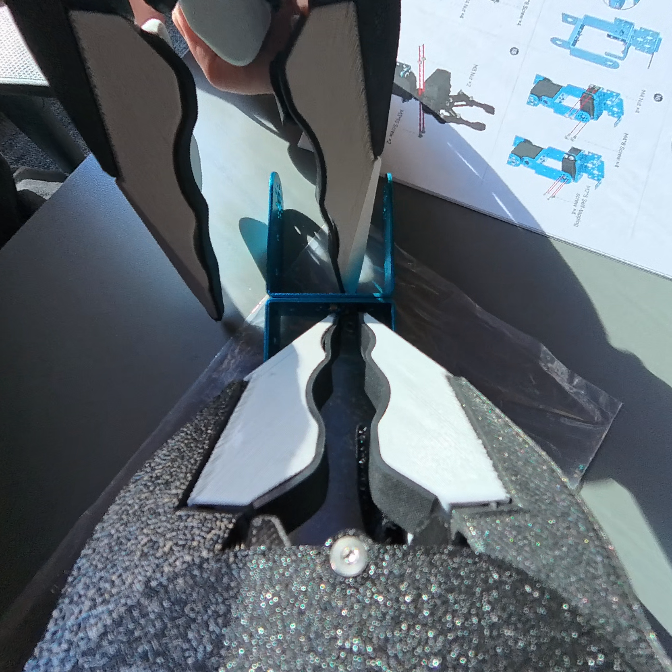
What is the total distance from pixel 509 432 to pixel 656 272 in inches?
6.61

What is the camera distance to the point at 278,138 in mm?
184

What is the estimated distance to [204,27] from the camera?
0.382 feet

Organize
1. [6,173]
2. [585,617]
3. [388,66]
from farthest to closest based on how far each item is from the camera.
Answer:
[6,173] → [388,66] → [585,617]

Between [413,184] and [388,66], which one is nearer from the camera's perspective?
[388,66]

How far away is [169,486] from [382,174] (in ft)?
0.569

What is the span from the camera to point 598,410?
0.505 feet

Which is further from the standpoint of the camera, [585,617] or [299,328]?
[299,328]

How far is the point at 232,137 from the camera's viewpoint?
0.185m

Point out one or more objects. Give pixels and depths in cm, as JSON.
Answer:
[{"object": "worktop", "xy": [594, 318], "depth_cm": 16.2}, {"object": "printed instruction sheet", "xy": [594, 108], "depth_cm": 18.1}]

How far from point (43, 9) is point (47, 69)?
0.043ft

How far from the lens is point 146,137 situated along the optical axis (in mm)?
109

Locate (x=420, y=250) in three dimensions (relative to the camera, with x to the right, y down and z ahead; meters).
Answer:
(0.046, -0.045, 0.171)

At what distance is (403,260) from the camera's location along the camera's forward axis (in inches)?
6.71

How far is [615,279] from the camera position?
16.6cm

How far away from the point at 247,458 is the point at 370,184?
4.10 inches

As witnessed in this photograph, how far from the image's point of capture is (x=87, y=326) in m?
0.166

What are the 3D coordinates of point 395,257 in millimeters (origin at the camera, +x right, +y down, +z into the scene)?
(32, -41, 171)
